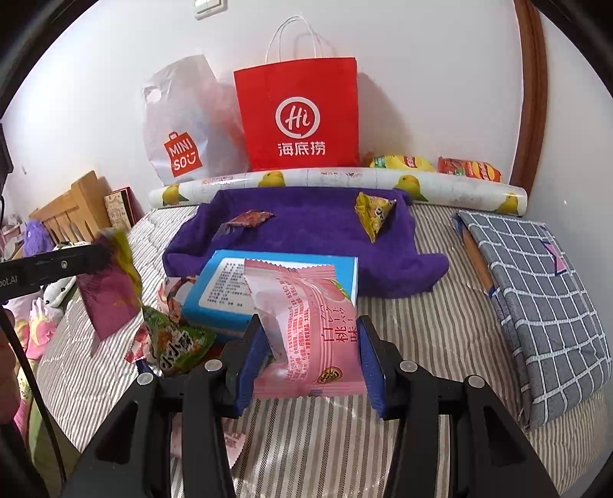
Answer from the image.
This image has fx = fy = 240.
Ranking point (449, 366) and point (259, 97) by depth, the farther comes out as point (259, 97).
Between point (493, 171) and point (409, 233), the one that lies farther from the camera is point (493, 171).
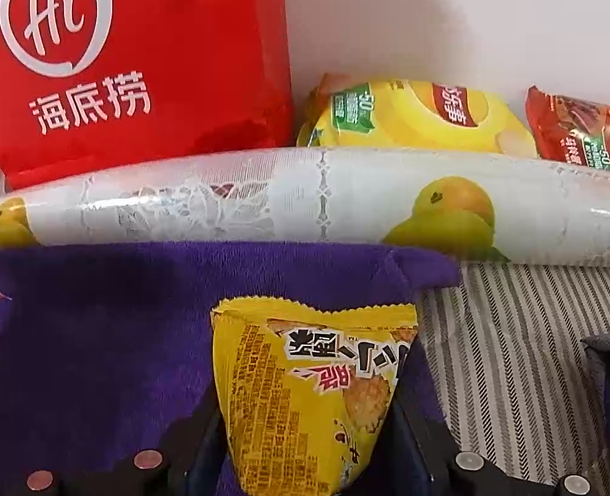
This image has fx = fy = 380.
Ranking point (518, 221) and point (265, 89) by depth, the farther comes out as point (265, 89).
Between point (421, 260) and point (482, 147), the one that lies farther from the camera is point (482, 147).
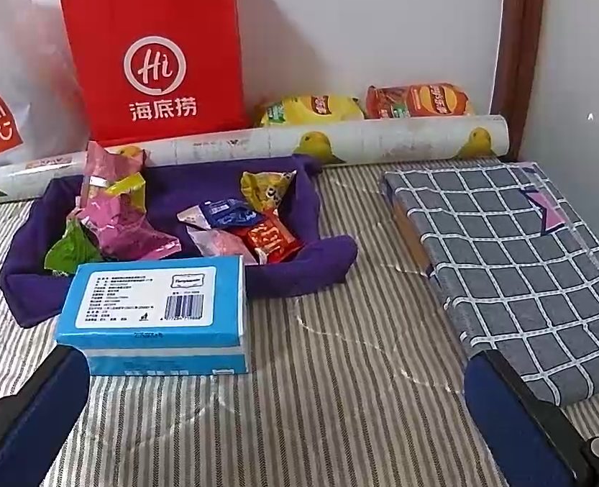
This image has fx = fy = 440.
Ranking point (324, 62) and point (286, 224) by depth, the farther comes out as point (324, 62).
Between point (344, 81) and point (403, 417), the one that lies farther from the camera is point (344, 81).
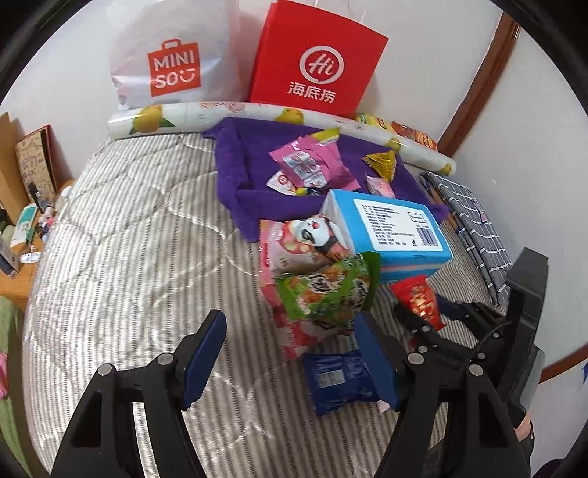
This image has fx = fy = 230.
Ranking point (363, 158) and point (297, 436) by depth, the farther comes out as point (363, 158).
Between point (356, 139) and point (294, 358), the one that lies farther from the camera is point (356, 139).
